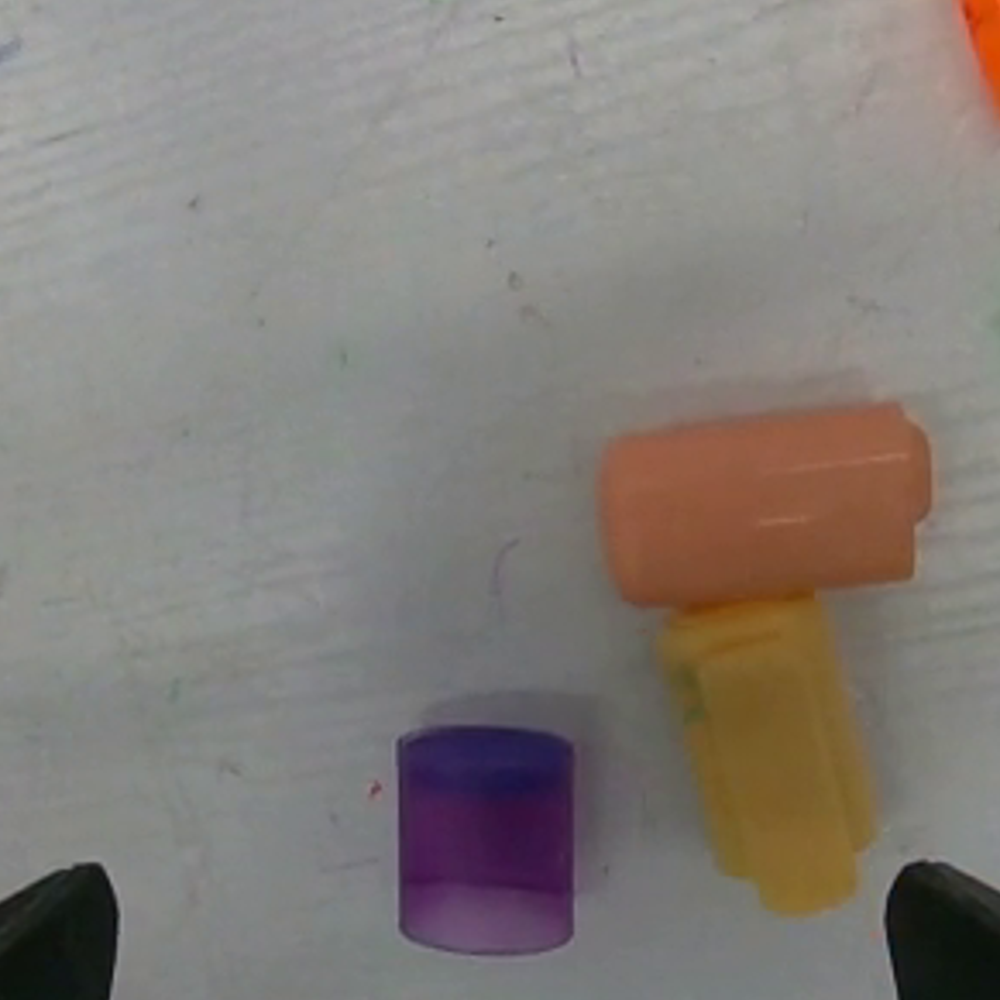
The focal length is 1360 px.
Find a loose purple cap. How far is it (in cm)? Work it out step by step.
Position in the image: (493, 836)
Endpoints: (486, 726), (486, 953)
Size in the image = 953 - 726 = 227 px
Actual size: about 3.3 cm
Distance from the camera = focal length * actual size / size in the image = 1360 * 3.3 / 227 = 19.8 cm
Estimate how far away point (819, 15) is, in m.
0.169
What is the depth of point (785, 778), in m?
0.188
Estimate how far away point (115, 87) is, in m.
0.179
